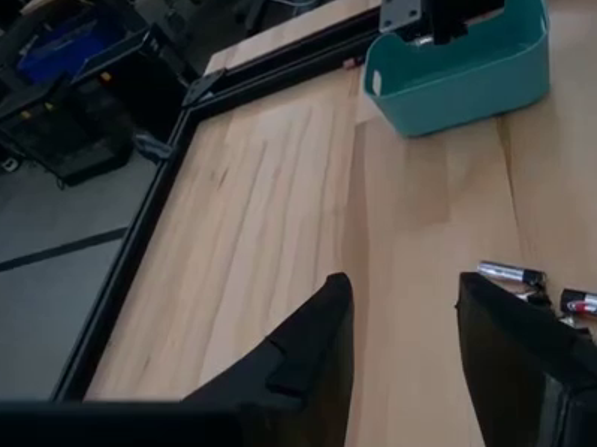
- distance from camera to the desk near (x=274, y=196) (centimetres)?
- 48.7 cm
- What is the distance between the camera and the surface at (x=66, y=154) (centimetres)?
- 288.7 cm
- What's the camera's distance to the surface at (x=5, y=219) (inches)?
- 126.3 in
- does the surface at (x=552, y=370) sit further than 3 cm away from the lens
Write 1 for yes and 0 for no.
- 1
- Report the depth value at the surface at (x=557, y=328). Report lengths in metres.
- 0.072 m
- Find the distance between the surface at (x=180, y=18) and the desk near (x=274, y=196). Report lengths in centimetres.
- 337.2 cm
